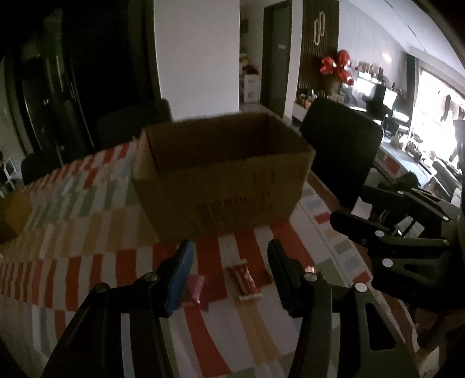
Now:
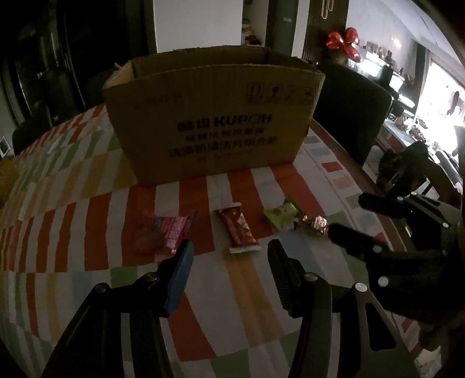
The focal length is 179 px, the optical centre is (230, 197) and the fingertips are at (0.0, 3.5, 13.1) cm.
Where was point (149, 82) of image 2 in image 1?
[172, 180]
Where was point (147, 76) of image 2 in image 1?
[169, 173]
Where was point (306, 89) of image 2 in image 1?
[298, 168]
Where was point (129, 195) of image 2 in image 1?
[154, 254]
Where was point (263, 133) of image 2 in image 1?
[264, 204]
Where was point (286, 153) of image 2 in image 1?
[283, 214]
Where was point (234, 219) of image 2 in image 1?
[241, 274]
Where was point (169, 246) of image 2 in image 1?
[194, 297]
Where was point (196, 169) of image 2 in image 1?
[208, 232]
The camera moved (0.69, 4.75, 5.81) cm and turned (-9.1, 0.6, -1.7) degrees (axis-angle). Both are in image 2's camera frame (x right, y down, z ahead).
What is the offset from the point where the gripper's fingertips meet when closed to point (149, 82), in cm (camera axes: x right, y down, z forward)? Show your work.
In image 1: (172, 180)
Lens distortion: too large to triangulate
Depth ≈ 11.8 cm
Right of the camera ≈ -6.9 cm
Down from the camera ≈ -9.9 cm
Offset = (right, down, depth) - fingertips = (-6.9, -9.9, 11.8) - (0.0, 3.5, 13.1) = (-6.9, -13.4, -1.3) cm
Would closing now pinch that exact spot? no
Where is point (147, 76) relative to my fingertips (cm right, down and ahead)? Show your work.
In image 1: (169, 173)
Lens distortion: too large to triangulate
Depth ≈ 11.4 cm
Right of the camera ≈ -7.0 cm
Down from the camera ≈ -10.3 cm
Offset = (right, down, depth) - fingertips = (-7.0, -10.3, 11.4) - (0.0, 3.5, 13.1) = (-7.0, -13.8, -1.7) cm
Would closing now pinch that exact spot? no
